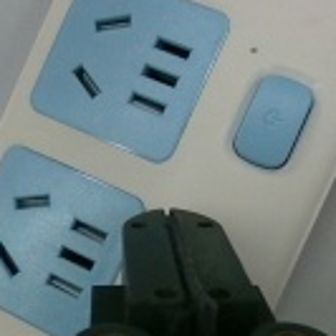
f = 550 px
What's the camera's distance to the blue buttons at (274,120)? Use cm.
The blue buttons at (274,120) is at a depth of 11.2 centimetres.
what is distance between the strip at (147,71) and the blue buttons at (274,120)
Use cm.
The distance separating the strip at (147,71) and the blue buttons at (274,120) is roughly 2.8 centimetres.
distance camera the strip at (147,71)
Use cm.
The strip at (147,71) appears at a camera distance of 11.8 centimetres.
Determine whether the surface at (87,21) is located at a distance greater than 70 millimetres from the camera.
Yes.
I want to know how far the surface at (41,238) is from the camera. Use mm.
Looking through the camera, the surface at (41,238) is about 115 millimetres away.
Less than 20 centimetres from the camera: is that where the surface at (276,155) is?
Yes.
